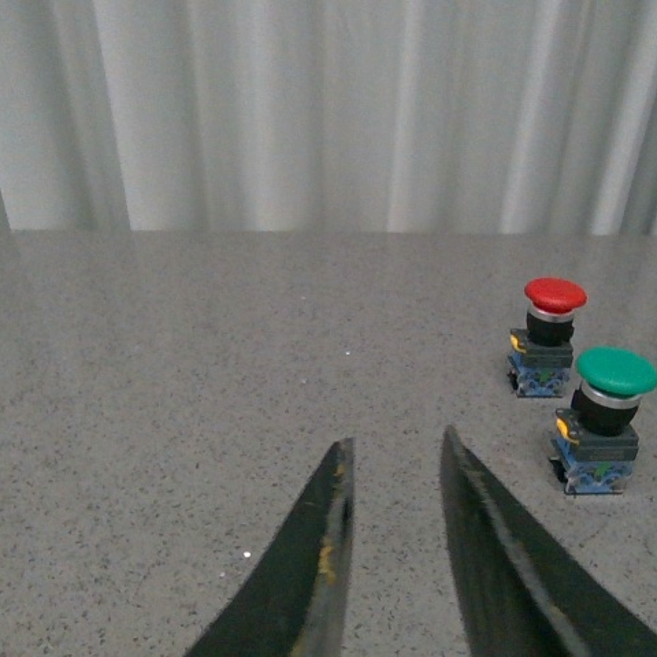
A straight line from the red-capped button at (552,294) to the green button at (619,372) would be 8.7 centimetres long.
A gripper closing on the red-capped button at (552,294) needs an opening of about 3.6 centimetres.
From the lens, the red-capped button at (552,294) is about 34.4 centimetres away.
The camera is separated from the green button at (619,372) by 26.9 centimetres.
